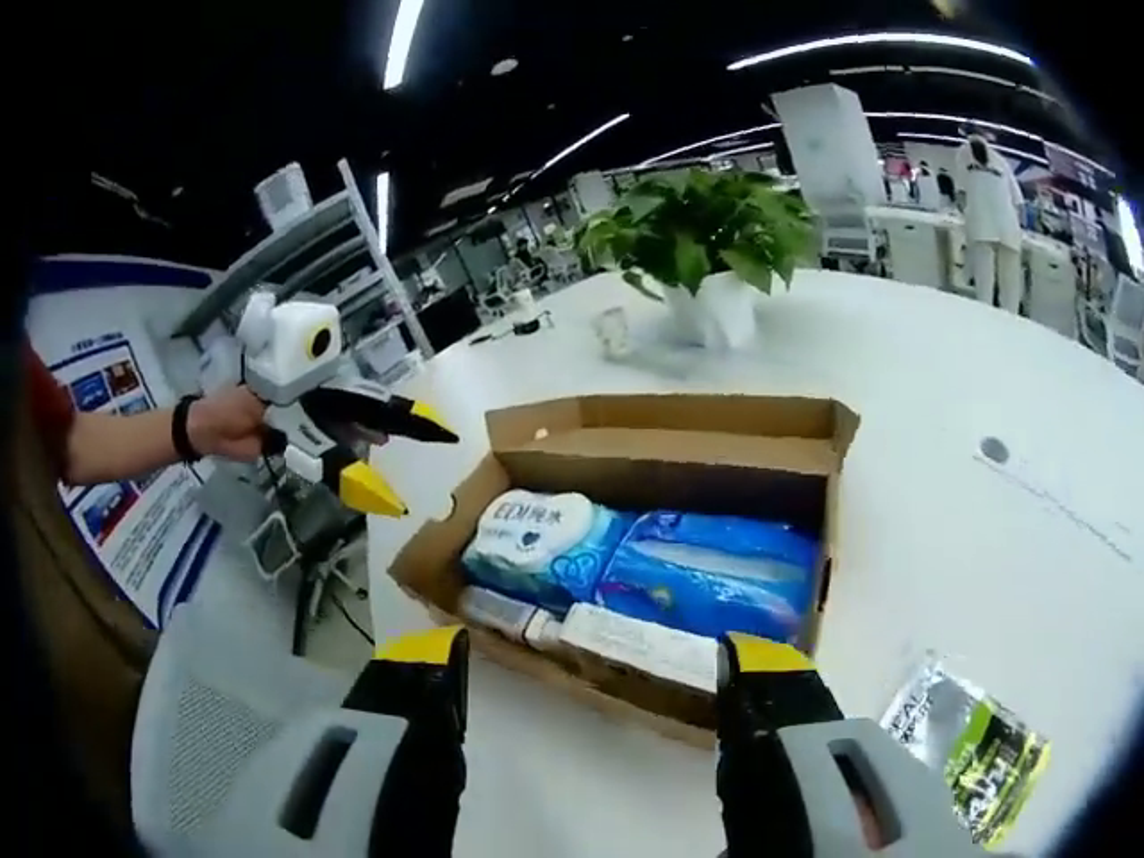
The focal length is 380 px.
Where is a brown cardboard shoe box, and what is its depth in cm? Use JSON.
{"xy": [689, 472], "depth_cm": 24.7}
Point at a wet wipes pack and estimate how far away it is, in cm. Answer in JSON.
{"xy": [542, 549], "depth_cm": 25.8}
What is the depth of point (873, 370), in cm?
39.1
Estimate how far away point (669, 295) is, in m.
0.56
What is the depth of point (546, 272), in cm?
505.9
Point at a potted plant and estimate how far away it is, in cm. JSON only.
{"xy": [705, 233], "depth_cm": 44.4}
